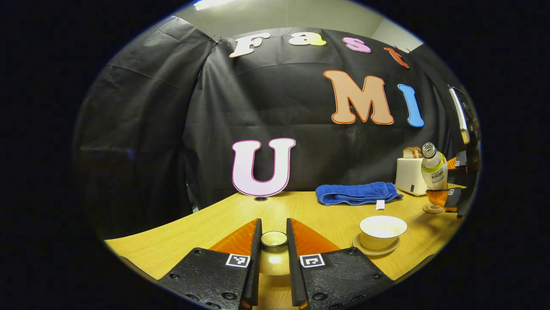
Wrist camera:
The picture puts the blue towel at 357,192 at a depth of 45.9 centimetres.
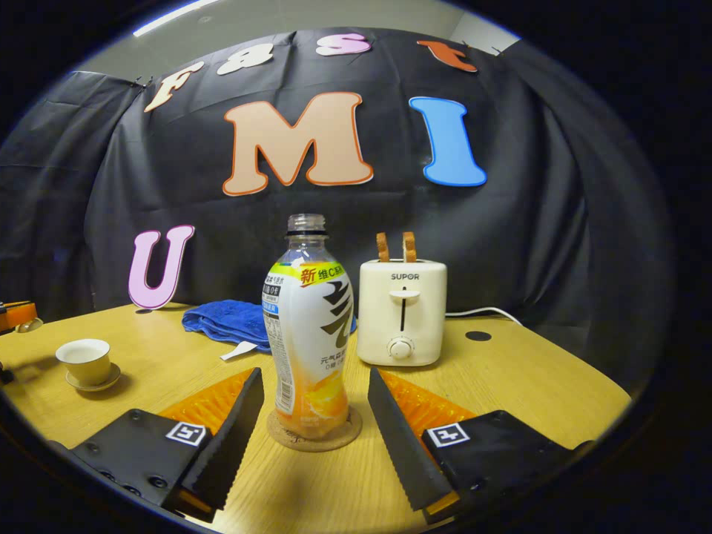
The picture puts pixel 262,337 at a depth of 39.5 centimetres.
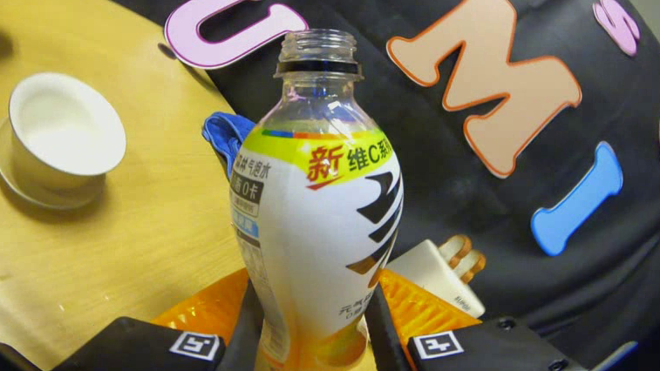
The picture puts pixel 447,47 at a depth of 47.7 centimetres.
